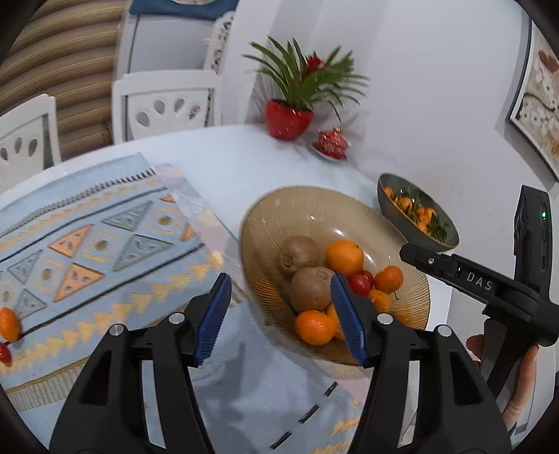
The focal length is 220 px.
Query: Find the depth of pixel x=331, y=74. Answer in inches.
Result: Depth: 20 in.
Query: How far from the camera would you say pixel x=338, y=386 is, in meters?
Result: About 0.18 m from the camera.
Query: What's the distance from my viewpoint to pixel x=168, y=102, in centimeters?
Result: I'd estimate 51 cm.
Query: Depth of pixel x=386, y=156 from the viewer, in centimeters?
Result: Somewhere near 58 cm.
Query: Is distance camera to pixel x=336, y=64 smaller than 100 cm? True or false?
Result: true
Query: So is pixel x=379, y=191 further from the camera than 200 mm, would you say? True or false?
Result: true
